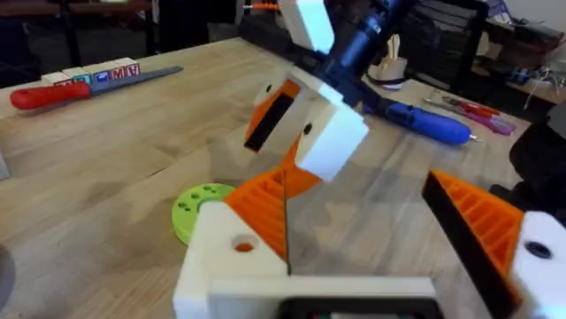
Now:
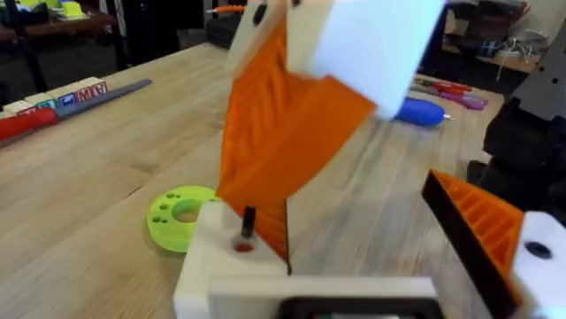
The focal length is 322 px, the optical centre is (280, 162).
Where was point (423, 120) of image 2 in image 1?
[447, 137]
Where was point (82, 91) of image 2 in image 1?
[116, 70]
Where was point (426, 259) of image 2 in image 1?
[439, 276]
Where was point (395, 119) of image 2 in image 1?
[419, 133]
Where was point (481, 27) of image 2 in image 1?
[514, 53]
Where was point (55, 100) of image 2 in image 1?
[90, 75]
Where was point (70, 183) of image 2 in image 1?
[97, 157]
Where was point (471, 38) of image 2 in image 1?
[503, 63]
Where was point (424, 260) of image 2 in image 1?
[437, 276]
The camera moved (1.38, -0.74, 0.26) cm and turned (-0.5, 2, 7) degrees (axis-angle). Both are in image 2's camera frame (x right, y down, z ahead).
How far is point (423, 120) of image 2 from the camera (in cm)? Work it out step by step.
Match in image 1: (447, 137)
Lens distortion: small
With the camera's turn undone = (447, 137) rotated by (0.5, -2, -7) degrees = (429, 115)
Shift in x = 429 − 423 = 6 px, too small to triangulate
Depth by eye ≈ 61.8 cm
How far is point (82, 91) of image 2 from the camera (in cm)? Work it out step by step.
Match in image 1: (116, 70)
Lens distortion: small
With the camera's turn undone = (116, 70) rotated by (0.5, -2, -7) degrees = (91, 87)
Shift in x = 91 − 82 = 9 px, too small to triangulate
Depth by eye ≈ 55.3 cm
